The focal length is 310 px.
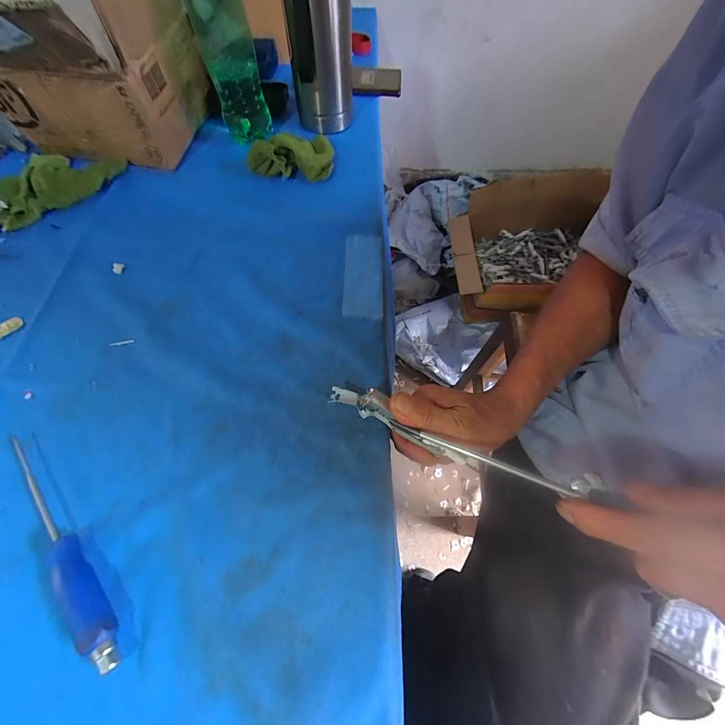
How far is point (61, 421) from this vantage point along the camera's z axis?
0.268 meters

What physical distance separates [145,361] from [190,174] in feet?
0.844

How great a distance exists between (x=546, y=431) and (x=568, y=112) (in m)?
0.979

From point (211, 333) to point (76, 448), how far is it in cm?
14.1

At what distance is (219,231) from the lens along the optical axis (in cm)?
36.4

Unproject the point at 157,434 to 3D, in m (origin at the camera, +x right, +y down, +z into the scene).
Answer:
(-0.172, 0.061, 0.265)

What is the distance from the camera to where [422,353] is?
0.988 m

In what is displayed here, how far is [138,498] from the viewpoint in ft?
0.804

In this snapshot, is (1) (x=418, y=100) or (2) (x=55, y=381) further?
(1) (x=418, y=100)

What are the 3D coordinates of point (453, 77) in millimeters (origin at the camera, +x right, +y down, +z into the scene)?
(211, -663, 733)

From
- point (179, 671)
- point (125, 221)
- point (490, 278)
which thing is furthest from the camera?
point (490, 278)

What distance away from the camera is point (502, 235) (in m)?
1.020

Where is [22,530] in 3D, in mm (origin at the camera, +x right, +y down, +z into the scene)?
(-253, 125, 234)

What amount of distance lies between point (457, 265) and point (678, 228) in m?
0.704

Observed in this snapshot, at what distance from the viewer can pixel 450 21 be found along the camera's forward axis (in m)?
0.642

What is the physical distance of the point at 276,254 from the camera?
362 mm

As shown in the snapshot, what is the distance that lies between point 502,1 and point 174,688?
3.636 ft

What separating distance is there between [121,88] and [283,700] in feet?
1.828

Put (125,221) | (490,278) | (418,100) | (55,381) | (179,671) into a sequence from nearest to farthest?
(179,671)
(55,381)
(125,221)
(418,100)
(490,278)

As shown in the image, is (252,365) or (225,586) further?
(252,365)

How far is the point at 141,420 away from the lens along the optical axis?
269 millimetres

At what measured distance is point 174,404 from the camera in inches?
10.78

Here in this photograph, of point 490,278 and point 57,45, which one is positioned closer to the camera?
point 57,45
